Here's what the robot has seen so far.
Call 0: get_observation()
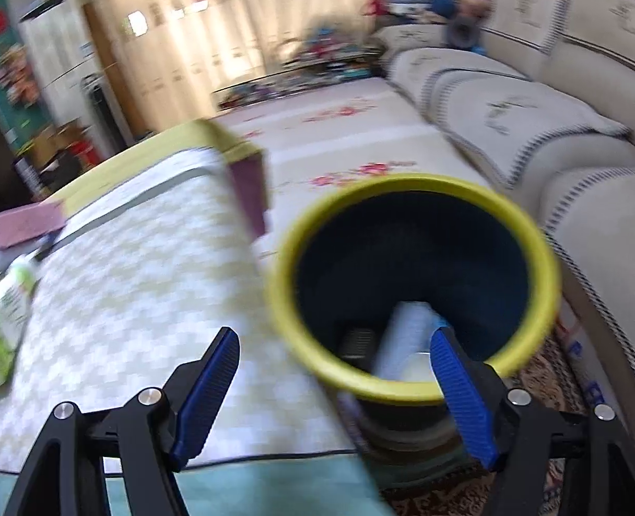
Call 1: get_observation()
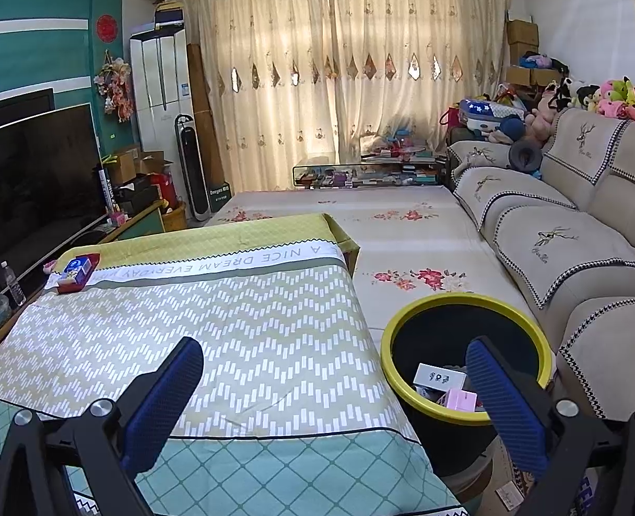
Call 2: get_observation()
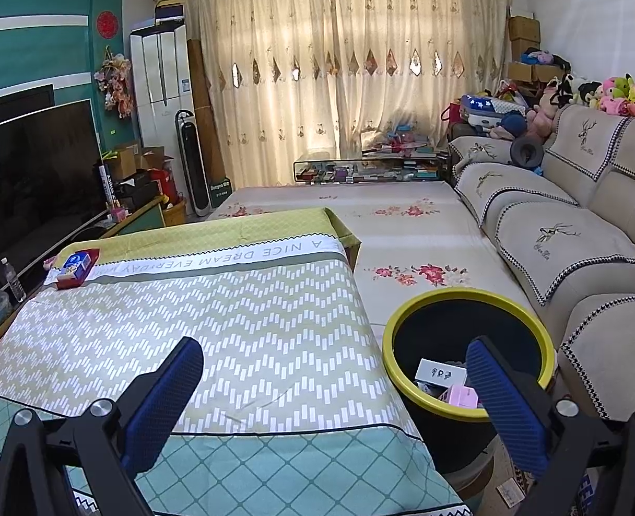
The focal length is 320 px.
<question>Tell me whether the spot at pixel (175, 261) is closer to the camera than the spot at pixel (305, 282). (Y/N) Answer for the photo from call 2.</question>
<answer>N</answer>
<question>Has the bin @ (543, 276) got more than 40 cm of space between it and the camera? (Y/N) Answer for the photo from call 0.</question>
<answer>N</answer>
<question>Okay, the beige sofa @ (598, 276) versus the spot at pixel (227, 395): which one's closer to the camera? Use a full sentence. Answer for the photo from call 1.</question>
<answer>For the beige sofa @ (598, 276) versus the spot at pixel (227, 395), closer to the camera is the spot at pixel (227, 395).</answer>
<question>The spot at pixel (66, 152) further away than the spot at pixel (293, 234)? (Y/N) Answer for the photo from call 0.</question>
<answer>Y</answer>
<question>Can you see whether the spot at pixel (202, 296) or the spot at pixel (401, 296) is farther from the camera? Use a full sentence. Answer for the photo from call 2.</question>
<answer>Of the spot at pixel (202, 296) and the spot at pixel (401, 296), the camera is farther from the spot at pixel (401, 296).</answer>
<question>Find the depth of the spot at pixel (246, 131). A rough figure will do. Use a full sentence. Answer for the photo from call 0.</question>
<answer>The spot at pixel (246, 131) has a depth from the camera of 178 cm.</answer>
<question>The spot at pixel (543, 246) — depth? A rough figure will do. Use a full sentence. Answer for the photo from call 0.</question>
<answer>The estimated depth of the spot at pixel (543, 246) from the camera is 21 cm.</answer>
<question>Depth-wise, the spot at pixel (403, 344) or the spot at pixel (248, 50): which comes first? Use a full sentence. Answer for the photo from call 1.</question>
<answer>In the comparison between the spot at pixel (403, 344) and the spot at pixel (248, 50), the closer to the camera is the spot at pixel (403, 344).</answer>
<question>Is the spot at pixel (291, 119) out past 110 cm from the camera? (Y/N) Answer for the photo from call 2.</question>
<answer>Y</answer>
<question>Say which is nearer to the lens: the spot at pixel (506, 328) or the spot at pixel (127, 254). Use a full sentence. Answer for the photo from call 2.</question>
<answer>In the comparison between the spot at pixel (506, 328) and the spot at pixel (127, 254), the closer to the camera is the spot at pixel (506, 328).</answer>
